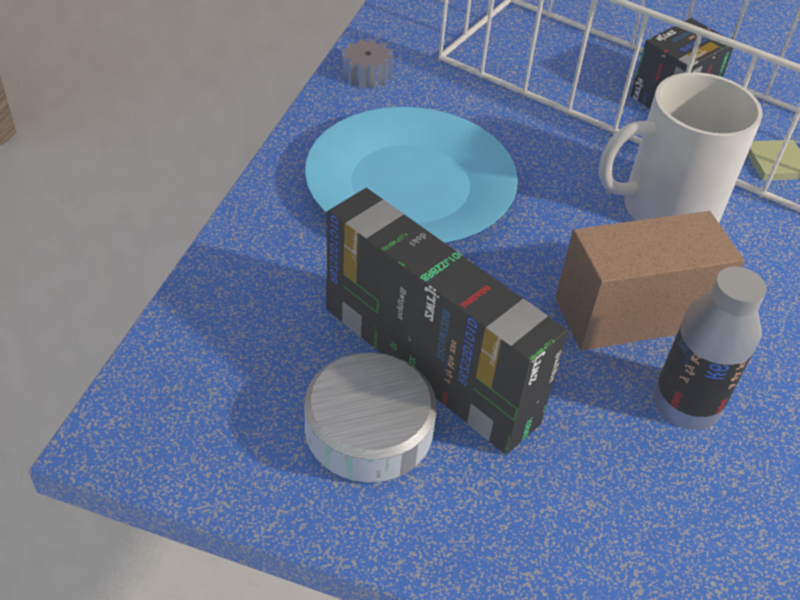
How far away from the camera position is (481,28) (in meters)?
0.995

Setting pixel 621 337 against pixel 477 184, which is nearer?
pixel 621 337

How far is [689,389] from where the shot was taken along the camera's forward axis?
637mm

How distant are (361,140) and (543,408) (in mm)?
319

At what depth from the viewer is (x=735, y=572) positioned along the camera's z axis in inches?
23.29

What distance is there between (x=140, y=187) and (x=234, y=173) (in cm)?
18.3

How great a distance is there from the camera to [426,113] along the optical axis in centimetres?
86.4

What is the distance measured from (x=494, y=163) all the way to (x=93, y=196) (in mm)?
1218

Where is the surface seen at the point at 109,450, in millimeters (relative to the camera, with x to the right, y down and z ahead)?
(-188, 97, 624)

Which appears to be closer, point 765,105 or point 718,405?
point 718,405

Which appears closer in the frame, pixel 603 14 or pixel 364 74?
pixel 364 74

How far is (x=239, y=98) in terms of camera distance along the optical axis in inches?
82.00

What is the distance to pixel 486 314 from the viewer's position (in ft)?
1.935

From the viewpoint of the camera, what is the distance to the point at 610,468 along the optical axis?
638 millimetres

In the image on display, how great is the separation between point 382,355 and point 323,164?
230 millimetres

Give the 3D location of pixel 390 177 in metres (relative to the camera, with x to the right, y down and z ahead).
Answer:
(-0.008, -0.104, 0.819)

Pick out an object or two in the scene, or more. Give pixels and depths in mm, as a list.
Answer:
- mug (683, 152): 737 mm
- plate (416, 168): 830 mm

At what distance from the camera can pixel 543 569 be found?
58.5cm
